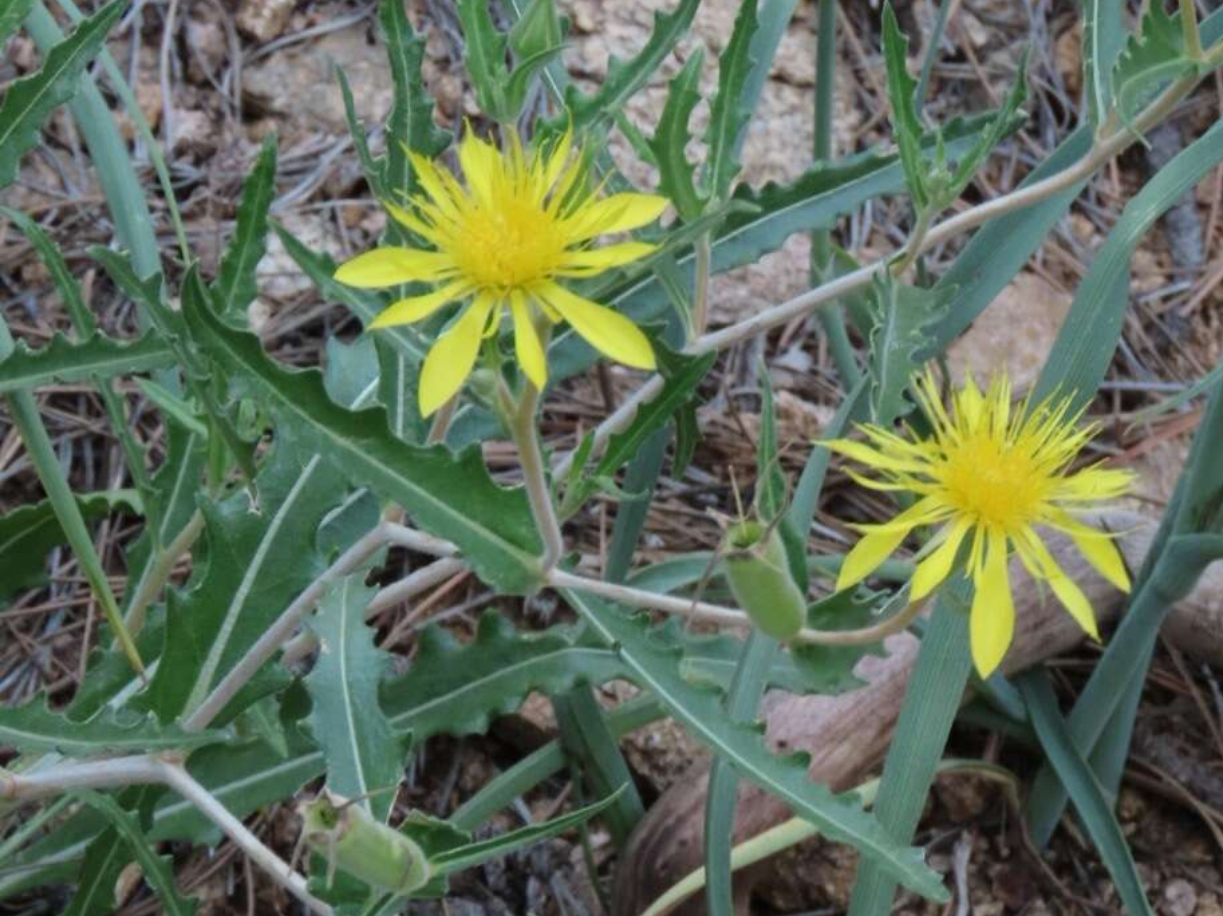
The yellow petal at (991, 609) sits 42.4 cm from the camera.
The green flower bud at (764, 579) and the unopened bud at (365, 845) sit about 7.0 cm from each other.
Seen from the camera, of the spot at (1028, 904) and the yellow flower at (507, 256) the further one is the spot at (1028, 904).
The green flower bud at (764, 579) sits 40.8 cm from the camera.
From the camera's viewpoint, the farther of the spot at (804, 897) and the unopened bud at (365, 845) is the spot at (804, 897).
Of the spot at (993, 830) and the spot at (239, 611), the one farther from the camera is the spot at (993, 830).
